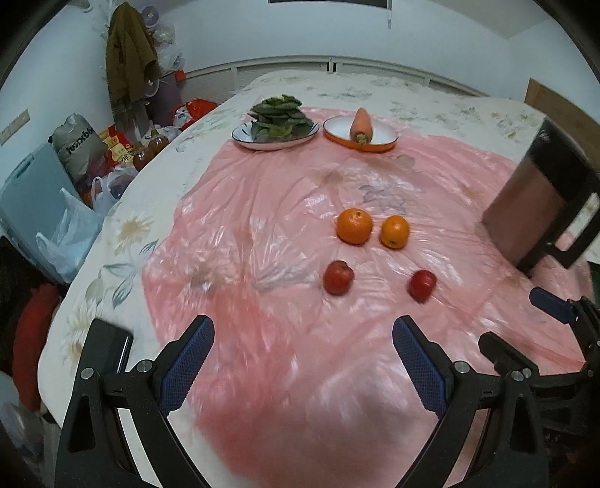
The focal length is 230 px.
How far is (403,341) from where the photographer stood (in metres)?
0.096

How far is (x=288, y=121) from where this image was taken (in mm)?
418

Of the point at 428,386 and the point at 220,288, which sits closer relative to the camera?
the point at 428,386

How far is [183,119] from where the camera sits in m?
1.406

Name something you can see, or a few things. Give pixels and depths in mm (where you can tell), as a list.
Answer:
- pink plastic sheet [262,240]: 271 mm
- blue case [33,203]
- flower-patterned bed [123,232]: 295 mm
- white plate [240,137]: 460 mm
- orange-rimmed bowl [339,129]: 459 mm

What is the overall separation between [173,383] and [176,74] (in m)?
2.285

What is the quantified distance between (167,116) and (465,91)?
102.49 inches

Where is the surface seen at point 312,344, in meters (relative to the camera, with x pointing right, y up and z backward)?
(0.010, -0.084, -0.199)

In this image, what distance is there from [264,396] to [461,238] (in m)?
0.317

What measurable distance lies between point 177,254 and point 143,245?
0.243 ft

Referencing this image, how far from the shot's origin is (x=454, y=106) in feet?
2.625

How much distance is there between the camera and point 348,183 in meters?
0.339

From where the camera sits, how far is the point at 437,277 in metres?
0.237

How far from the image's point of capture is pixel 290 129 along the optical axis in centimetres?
44.7

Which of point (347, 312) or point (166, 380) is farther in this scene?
point (347, 312)

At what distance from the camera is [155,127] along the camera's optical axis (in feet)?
4.175

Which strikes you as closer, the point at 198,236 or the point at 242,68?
the point at 198,236

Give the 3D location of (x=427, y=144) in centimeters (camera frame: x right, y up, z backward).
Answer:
(30.9, 26.4, -45.6)
